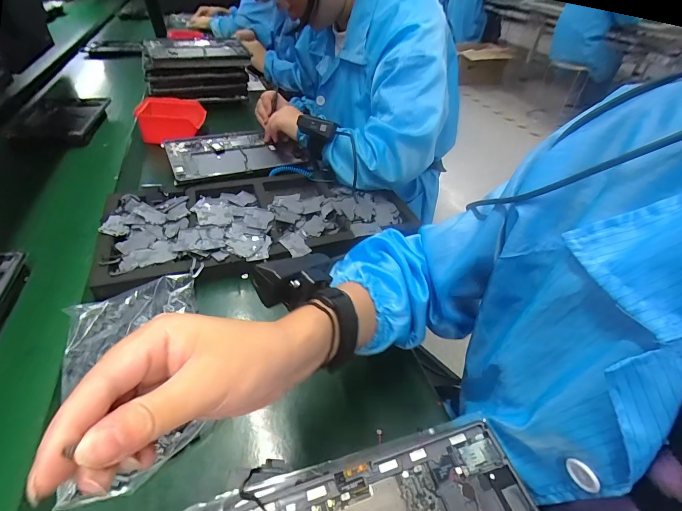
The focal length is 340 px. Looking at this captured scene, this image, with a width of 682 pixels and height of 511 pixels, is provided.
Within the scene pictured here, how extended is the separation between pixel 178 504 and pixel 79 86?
1.71 meters

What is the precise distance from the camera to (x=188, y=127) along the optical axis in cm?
73.6

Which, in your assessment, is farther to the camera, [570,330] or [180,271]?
[180,271]

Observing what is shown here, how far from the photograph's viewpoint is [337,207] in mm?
573

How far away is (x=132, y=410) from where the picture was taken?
0.498 ft

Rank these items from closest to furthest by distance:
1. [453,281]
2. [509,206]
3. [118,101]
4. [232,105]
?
[509,206] < [453,281] < [232,105] < [118,101]

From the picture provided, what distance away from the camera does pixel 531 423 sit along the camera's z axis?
0.764 feet

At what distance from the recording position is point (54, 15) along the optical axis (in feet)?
6.09

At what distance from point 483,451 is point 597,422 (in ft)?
0.30

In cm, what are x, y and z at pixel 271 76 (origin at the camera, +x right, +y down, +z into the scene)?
(-23.8, -61.3, 114.9)

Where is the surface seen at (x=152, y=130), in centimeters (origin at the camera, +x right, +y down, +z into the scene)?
(-41.9, -27.6, 74.4)

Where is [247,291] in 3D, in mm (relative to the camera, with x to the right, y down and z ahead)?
(-132, 51, 477)

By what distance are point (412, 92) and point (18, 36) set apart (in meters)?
1.17

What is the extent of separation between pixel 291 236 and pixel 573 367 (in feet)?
1.26

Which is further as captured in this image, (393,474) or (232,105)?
(232,105)

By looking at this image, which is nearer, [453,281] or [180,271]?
[453,281]

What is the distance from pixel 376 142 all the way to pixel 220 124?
604 mm

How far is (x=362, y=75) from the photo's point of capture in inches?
24.02

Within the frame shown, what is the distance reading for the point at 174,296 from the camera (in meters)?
0.43

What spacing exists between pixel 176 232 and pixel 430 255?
0.38 meters

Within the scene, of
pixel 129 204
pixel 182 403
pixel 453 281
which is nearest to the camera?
pixel 182 403

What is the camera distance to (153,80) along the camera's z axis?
865 mm

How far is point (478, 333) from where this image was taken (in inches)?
12.64
